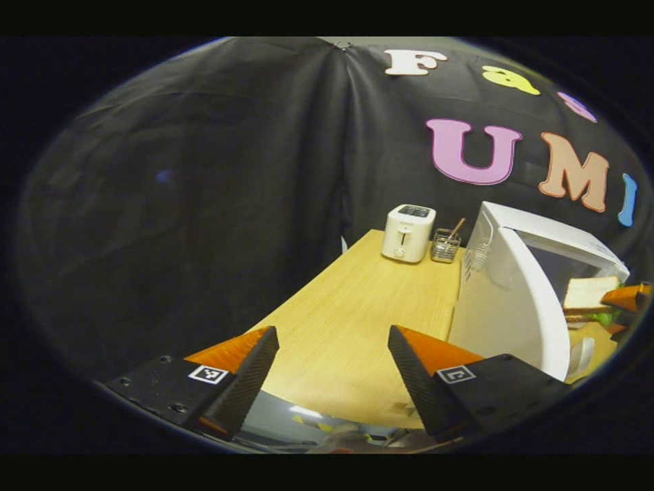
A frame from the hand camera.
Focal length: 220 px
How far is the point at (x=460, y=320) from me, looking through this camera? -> Close to 12.8 inches.
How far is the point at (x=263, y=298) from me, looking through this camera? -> Close to 25.1 inches.
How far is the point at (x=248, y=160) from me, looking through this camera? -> Close to 18.2 inches.
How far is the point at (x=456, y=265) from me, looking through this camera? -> Close to 22.3 inches.
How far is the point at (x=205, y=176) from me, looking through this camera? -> Close to 15.5 inches.
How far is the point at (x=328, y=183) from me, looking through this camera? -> Close to 28.7 inches.
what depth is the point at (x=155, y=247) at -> Roughly 13.5 inches from the viewpoint.
